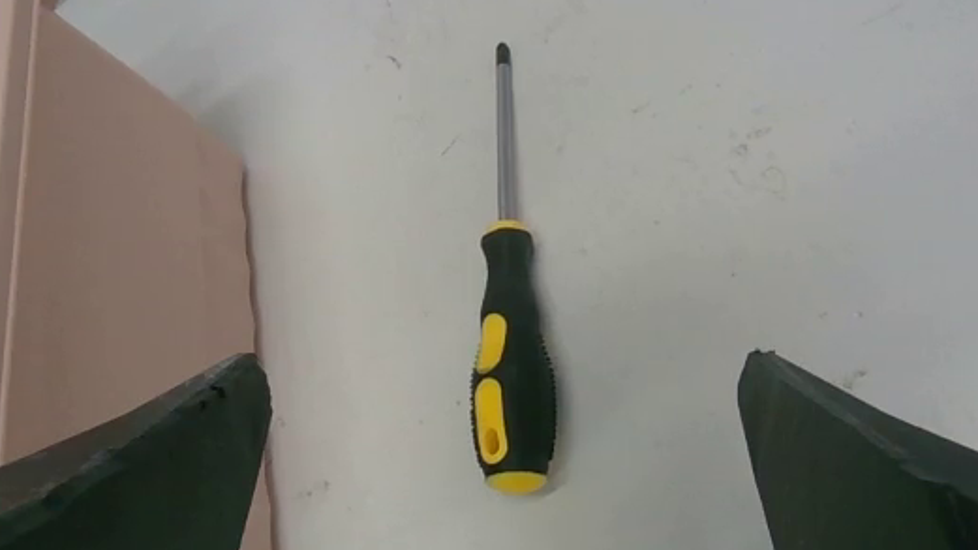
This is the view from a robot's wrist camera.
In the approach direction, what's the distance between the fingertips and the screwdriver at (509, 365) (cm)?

7.3 centimetres

